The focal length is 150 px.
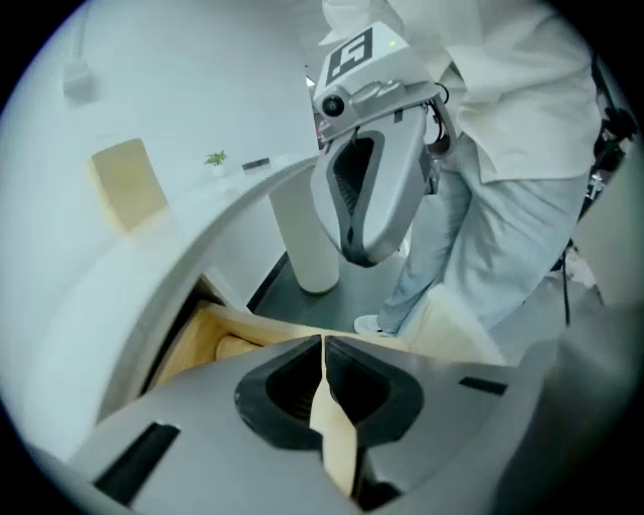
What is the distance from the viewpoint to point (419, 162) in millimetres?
62

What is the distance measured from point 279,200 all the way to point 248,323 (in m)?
0.52

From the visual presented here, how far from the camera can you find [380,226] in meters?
0.06

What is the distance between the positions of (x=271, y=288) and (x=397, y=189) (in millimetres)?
1030

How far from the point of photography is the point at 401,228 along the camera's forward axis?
0.230 feet

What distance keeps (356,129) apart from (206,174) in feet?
2.41

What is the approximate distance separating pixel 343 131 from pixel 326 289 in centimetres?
85.4

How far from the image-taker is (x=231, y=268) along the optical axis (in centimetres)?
76.3

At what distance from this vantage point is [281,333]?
15.7 centimetres

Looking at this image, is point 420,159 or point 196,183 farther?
point 196,183

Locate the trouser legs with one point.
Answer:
[503,232]

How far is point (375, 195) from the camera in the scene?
6.9 cm

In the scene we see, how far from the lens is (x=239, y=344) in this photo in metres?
0.21

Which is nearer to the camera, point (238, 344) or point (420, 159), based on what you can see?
point (420, 159)

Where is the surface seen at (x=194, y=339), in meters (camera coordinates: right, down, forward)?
(-0.189, 0.121, 0.172)

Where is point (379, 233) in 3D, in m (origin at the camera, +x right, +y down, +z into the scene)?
(0.026, -0.011, 0.064)

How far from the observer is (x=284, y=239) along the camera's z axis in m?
0.72
